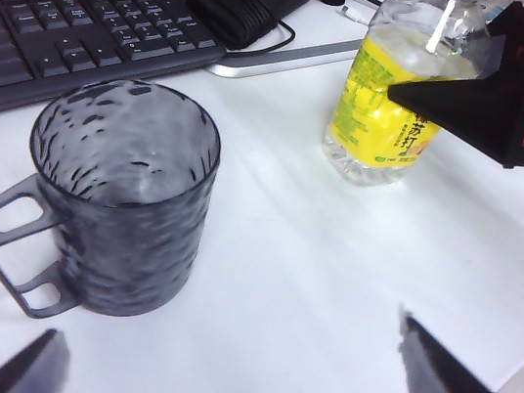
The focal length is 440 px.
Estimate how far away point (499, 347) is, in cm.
26.8
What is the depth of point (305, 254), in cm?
28.2
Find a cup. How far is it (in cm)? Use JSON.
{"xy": [125, 151], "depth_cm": 24.3}
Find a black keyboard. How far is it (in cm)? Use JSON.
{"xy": [29, 43], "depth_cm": 32.8}
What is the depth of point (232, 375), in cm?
22.3
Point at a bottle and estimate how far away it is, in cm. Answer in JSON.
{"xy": [427, 33], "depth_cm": 25.9}
